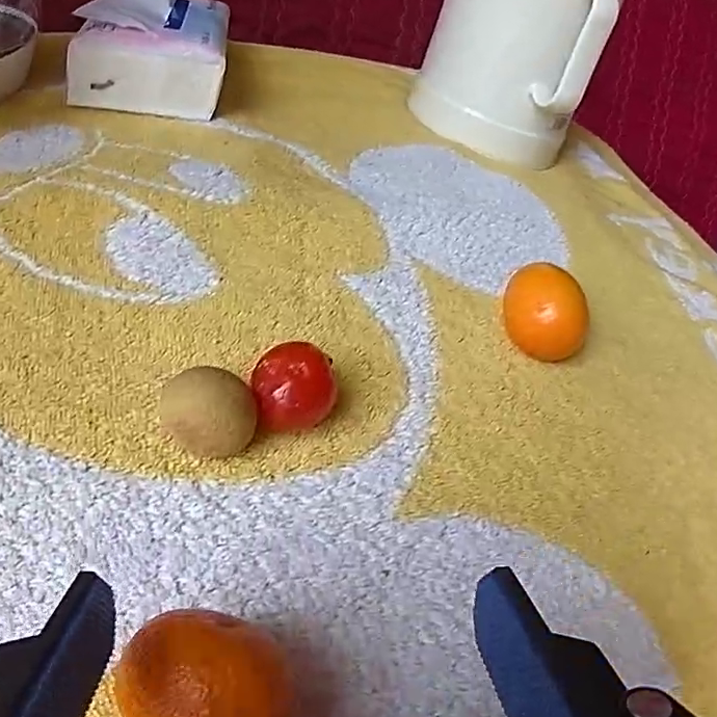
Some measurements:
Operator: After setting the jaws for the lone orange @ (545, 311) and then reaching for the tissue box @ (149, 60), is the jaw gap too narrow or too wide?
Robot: too narrow
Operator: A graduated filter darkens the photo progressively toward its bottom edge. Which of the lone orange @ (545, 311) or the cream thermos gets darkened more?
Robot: the lone orange
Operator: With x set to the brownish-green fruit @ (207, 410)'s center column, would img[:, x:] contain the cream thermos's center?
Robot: yes
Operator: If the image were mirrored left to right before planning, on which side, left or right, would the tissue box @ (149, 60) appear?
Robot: right
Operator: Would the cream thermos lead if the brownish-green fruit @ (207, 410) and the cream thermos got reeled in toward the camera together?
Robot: no
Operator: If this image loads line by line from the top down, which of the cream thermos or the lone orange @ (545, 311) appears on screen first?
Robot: the cream thermos
